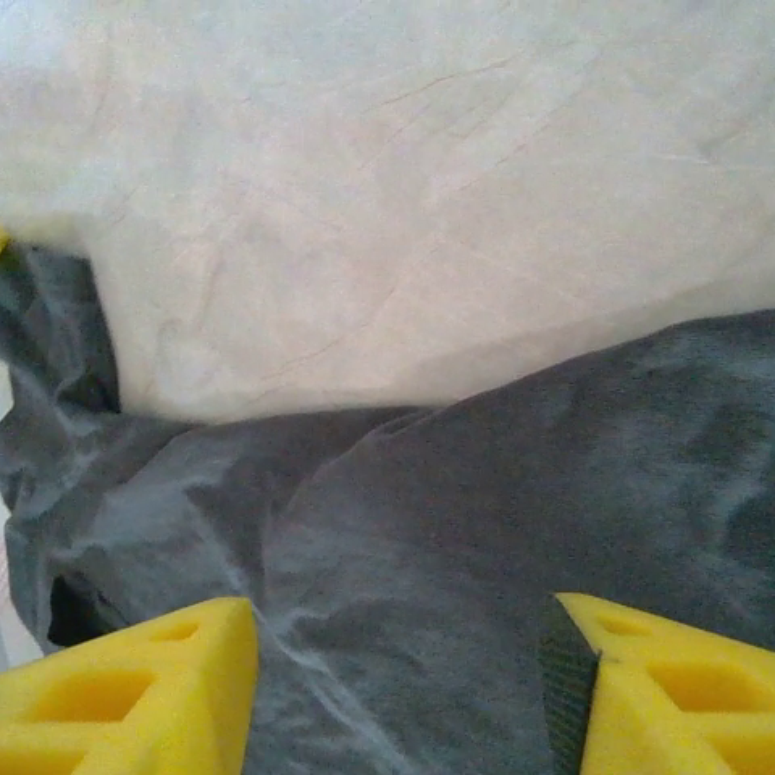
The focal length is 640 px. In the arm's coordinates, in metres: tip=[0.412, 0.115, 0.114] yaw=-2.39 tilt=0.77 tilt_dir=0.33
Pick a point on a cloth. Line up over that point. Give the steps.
Cloth: at (707, 472)
Spot straight below the gripper: (650, 470)
Gap right in the image ≈ 0.015 m
Gap up in the image ≈ 0.003 m
Image right, in the arm's axes = (cos(yaw), sin(yaw)) = (cos(-2.39), sin(-2.39)) = (-0.731, -0.683)
Image up, in the arm's axes = (-sin(yaw), cos(yaw)) = (0.683, -0.731)
Move = gap right × image right + gap up × image up = 0.015 × (-0.731, -0.683) + 0.003 × (0.683, -0.731) = (-0.009, -0.012) m
New position = tip + move = (0.412, 0.115) + (-0.009, -0.012) = (0.403, 0.103) m
Length of the move = √((-0.009)² + (-0.012)²) = 0.015 m
Already lined up (within 0.02 m)? 0.015 < 0.02, so yes
